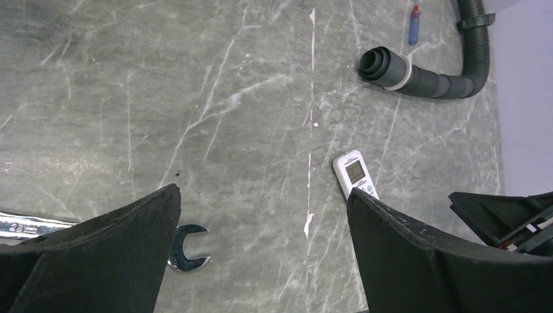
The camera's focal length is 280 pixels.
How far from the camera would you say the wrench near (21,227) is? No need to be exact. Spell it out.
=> Twenty-two centimetres
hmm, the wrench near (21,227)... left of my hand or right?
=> Left
